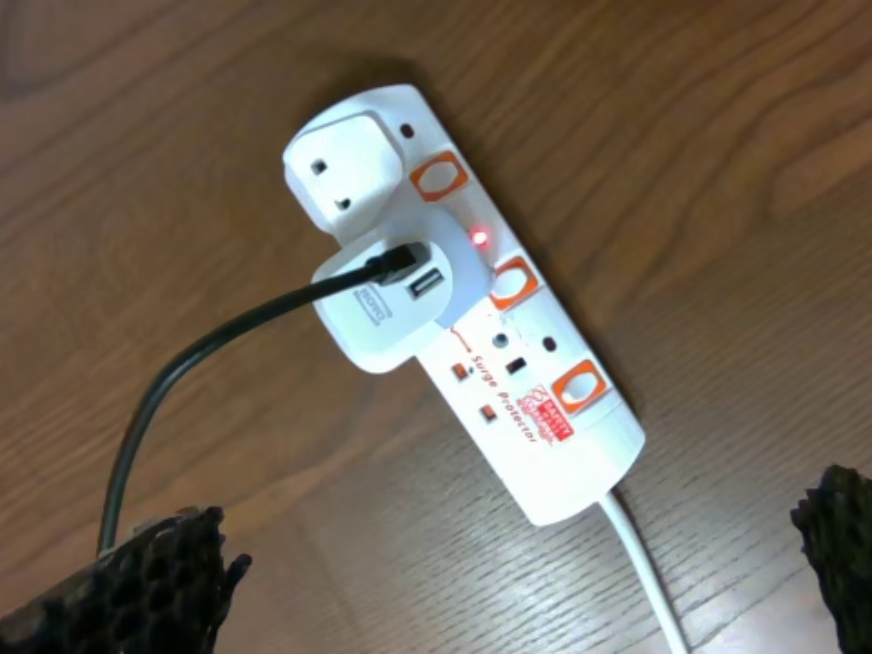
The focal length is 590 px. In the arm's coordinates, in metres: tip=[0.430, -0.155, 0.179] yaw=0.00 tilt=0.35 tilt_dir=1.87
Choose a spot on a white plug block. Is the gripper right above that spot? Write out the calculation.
White plug block: pixel (516, 371)
Where the gripper would land: (533, 369)
Error right in the image ≈ -0.007 m
Error up in the image ≈ -0.001 m
Image right, in the arm's axes = (cos(yaw), sin(yaw)) = (cos(0.00), sin(0.00)) = (1.000, 0.000)
Image up, in the arm's axes = (-sin(yaw), cos(yaw)) = (0.000, 1.000)
Move = error right × image right + error up × image up = -0.007 × (1.000, 0.000) + (-0.001) × (0.000, 1.000) = (-0.007, -0.001) m
Goal = tip + move = (0.430, -0.155) + (-0.007, -0.001) = (0.423, -0.156) m
Length of the move = √((-0.007)² + (-0.001)²) = 0.007 m
Lined up (within 0.02 m)? 0.007 < 0.02, so yes
